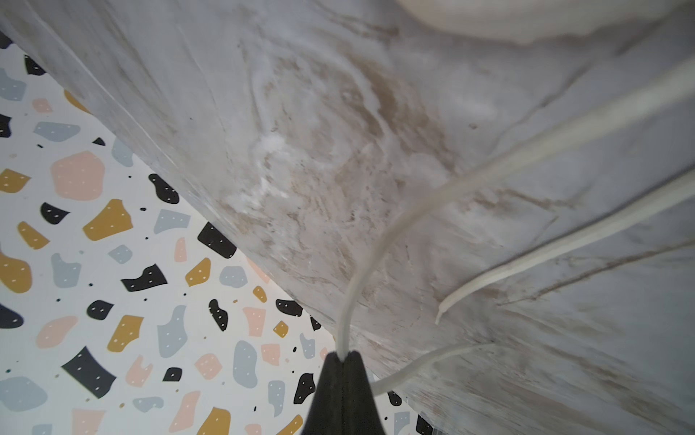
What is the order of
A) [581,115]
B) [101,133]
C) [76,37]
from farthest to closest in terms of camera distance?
1. [101,133]
2. [76,37]
3. [581,115]

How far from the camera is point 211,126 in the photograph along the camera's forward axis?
0.173 metres

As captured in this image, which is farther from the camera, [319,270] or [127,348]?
[127,348]

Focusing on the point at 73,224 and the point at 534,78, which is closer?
the point at 534,78

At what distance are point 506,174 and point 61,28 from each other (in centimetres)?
33.7

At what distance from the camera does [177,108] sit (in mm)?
182

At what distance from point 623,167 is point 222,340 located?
1.351 ft

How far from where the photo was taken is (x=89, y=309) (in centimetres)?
29.5

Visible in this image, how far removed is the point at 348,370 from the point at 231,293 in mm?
334

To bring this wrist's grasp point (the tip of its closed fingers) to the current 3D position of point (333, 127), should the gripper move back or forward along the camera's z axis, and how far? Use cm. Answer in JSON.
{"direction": "forward", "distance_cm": 2.1}

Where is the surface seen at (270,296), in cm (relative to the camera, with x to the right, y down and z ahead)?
(-11.6, 10.5, 39.0)

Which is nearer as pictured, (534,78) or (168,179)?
(534,78)

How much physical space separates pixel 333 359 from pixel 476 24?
10.7 cm

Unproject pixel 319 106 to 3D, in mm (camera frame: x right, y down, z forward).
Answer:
(-11, -52, 113)

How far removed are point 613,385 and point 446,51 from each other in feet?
0.567

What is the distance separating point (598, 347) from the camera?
114mm

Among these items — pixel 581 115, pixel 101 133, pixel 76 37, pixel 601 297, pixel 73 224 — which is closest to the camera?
pixel 581 115

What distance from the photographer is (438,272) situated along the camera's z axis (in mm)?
142

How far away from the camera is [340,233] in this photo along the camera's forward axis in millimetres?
172

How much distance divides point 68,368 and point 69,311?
0.200ft

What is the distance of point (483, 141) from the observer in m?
0.085

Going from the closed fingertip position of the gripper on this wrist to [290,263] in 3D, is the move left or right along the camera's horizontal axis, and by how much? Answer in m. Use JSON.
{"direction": "left", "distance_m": 0.058}

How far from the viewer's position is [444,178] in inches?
4.01

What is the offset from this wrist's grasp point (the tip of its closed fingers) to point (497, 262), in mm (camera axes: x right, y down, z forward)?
(73, -35, 20)

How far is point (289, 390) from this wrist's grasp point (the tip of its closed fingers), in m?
0.341

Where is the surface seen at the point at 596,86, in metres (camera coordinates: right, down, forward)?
(0.065, -0.034, 0.063)

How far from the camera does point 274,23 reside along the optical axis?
9.9 cm
